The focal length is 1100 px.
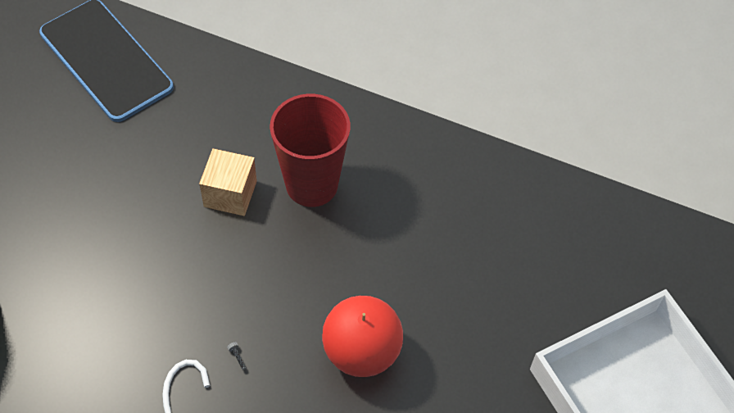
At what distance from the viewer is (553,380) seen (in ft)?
3.003

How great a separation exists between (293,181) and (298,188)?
0.039ft

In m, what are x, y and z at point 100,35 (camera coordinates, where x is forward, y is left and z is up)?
(1.130, 0.275, 0.176)

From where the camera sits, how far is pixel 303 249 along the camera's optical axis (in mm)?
1013

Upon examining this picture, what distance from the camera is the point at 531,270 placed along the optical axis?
3.308 feet

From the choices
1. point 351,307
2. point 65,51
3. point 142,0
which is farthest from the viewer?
point 142,0

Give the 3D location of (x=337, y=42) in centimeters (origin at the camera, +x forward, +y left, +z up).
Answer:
(236.6, 6.3, 35.5)

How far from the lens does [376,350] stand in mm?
903

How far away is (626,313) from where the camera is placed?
3.117 ft

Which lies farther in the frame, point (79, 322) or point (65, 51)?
point (65, 51)

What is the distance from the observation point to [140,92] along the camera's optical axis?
109.3 cm

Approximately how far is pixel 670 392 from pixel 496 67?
57.84 inches

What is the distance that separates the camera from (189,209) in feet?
3.388

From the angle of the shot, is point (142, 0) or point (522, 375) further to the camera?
point (142, 0)

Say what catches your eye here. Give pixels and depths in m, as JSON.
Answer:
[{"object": "phone", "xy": [106, 60], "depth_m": 1.113}, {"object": "cup", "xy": [310, 137], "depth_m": 1.029}, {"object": "bolt", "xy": [233, 348], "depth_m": 0.952}, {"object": "block", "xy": [228, 182], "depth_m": 1.002}]

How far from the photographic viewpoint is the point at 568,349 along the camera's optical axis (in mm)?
950

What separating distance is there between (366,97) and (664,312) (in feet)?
1.184

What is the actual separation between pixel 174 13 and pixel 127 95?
1355 millimetres
